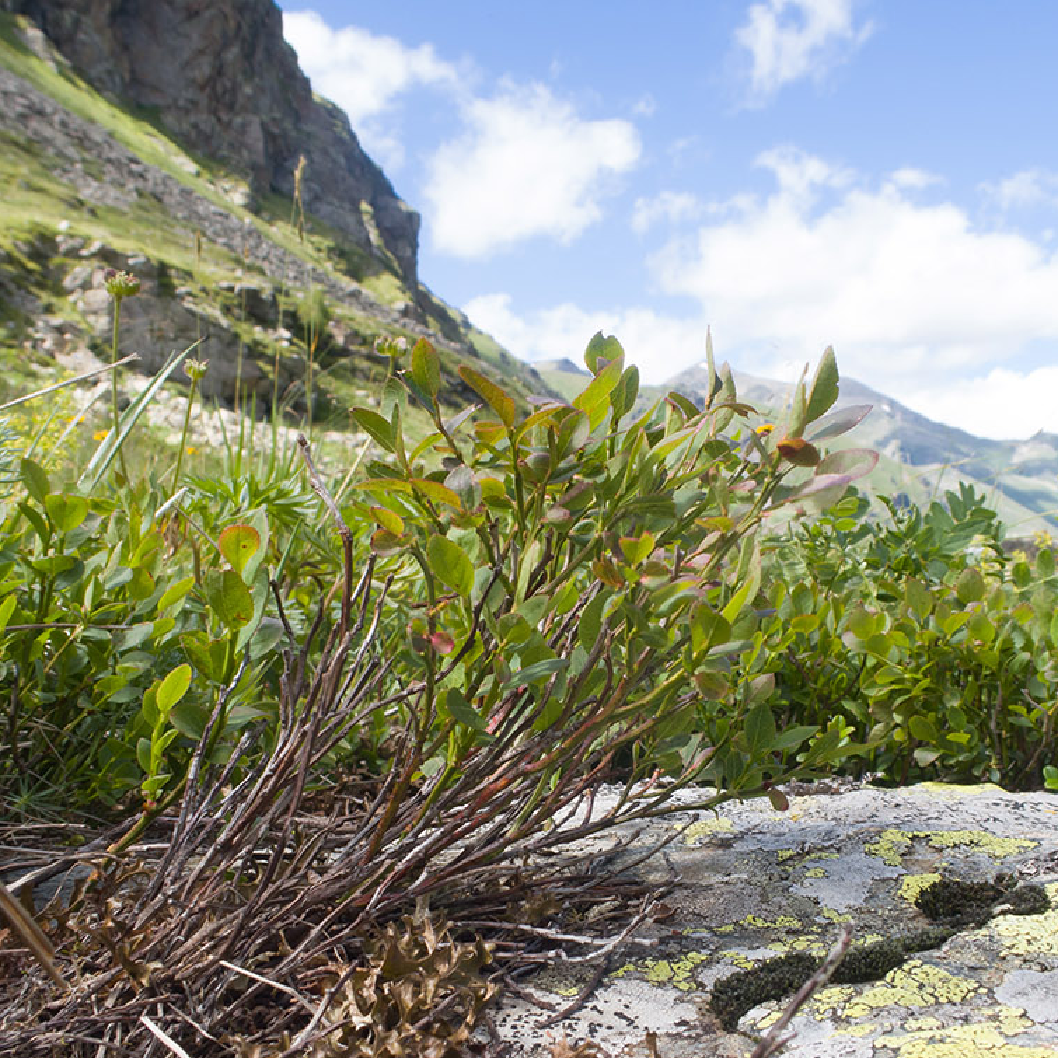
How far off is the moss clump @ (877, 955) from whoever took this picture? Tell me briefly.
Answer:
0.321m or so.
